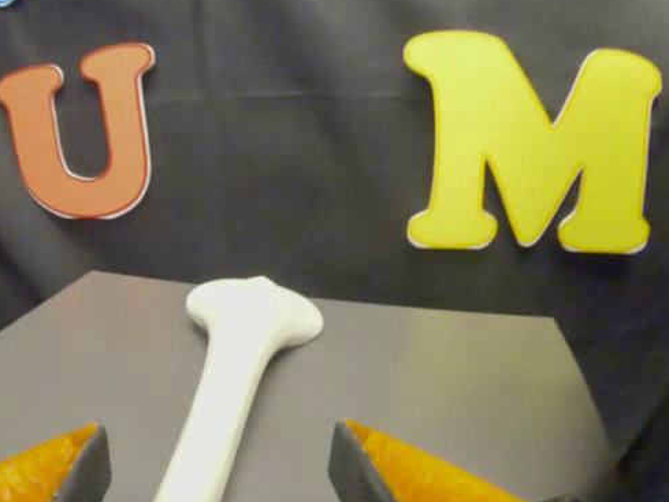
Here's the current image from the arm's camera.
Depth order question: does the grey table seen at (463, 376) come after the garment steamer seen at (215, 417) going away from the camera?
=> yes
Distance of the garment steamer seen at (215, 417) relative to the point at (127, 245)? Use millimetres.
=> approximately 517 mm
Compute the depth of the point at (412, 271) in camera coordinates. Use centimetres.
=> approximately 59.3 cm
